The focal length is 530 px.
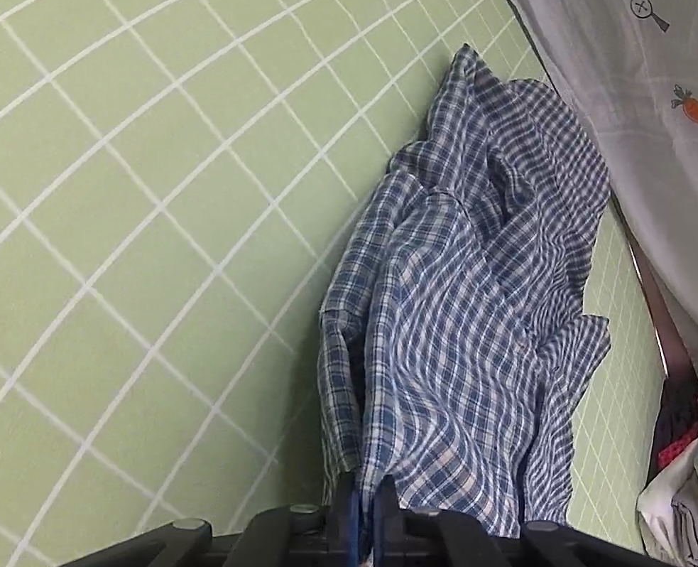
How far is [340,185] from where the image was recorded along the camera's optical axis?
28.6 centimetres

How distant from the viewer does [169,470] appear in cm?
19.6

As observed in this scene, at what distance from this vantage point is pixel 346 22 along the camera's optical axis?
1.006 ft

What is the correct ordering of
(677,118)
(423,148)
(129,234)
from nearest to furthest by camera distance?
(129,234) → (423,148) → (677,118)

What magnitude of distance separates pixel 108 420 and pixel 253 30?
0.660 ft

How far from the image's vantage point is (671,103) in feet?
1.691

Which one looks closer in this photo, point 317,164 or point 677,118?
point 317,164

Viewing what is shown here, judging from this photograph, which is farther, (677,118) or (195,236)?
(677,118)

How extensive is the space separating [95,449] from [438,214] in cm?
20.2

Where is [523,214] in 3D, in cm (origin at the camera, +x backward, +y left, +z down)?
(-33.5, -11.4, -4.8)

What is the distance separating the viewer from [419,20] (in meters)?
0.366

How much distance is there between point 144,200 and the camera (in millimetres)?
204

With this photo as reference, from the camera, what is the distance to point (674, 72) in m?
0.487

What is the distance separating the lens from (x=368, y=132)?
30.6 cm

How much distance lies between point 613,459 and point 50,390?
0.616m

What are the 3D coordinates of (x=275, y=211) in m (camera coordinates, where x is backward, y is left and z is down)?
(-0.252, 0.035, -0.035)

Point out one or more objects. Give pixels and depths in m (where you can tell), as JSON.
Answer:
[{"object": "green grid sheet", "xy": [50, 164], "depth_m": 0.177}, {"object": "blue checked shirt", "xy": [462, 342]}]

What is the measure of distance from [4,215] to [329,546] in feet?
0.525
